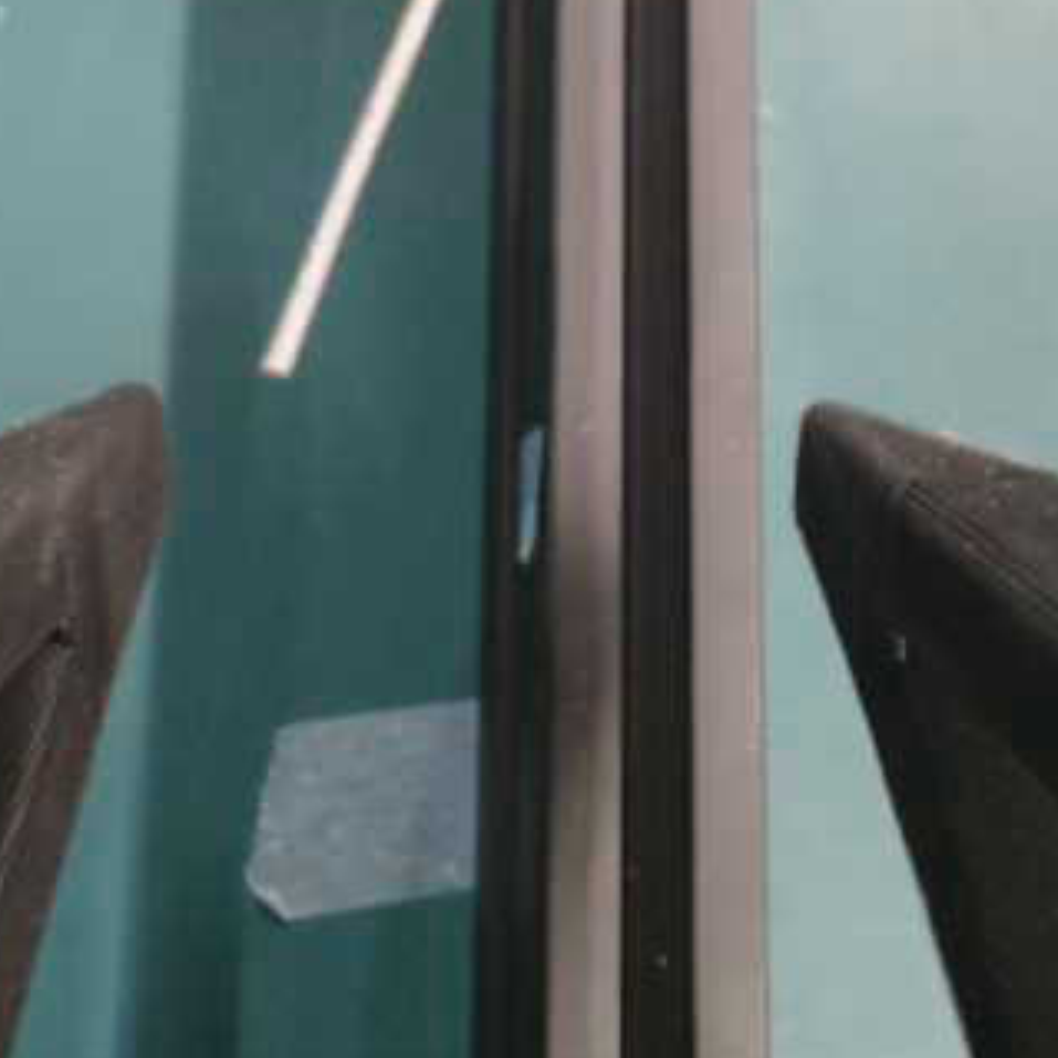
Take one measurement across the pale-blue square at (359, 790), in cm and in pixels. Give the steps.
Real span ≈ 1.8 cm
Opposite edges: (350, 713), (375, 907)
Span in pixels = √((375 − 350)² + (907 − 713)²) = 196 px
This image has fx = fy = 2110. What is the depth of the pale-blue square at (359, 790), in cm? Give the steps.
Distance from the camera = focal length × real span ÷ span in pixels = 2110 × 1.8 ÷ 196 = 19.4 cm
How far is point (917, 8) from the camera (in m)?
0.244
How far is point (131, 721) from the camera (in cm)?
19.8
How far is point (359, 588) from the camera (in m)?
0.208
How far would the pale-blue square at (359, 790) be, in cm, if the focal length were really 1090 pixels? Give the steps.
Distance from the camera = focal length × real span ÷ span in pixels = 1090 × 1.8 ÷ 196 = 10.0 cm
